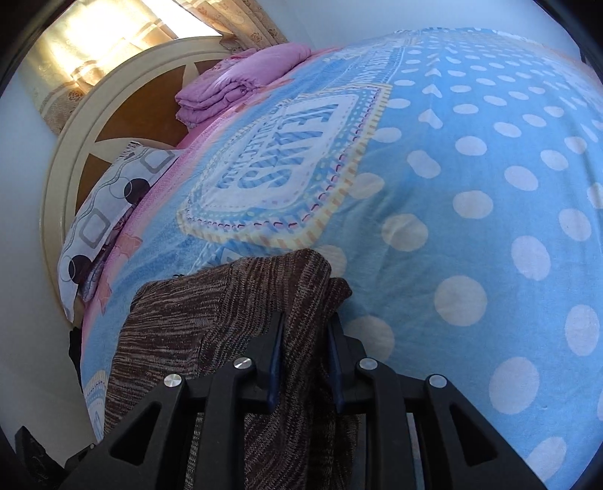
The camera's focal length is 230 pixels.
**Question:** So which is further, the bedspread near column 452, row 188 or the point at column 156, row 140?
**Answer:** The point at column 156, row 140 is more distant.

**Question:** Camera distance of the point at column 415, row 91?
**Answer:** The depth is 21.5 centimetres.

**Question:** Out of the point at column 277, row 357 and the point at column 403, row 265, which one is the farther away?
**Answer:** That's the point at column 403, row 265.

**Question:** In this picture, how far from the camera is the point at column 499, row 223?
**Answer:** Depth: 10.7 centimetres.

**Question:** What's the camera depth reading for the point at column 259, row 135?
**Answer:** 33.8 centimetres, roughly.

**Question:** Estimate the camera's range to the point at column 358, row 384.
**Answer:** It's roughly 7.0 centimetres from the lens.

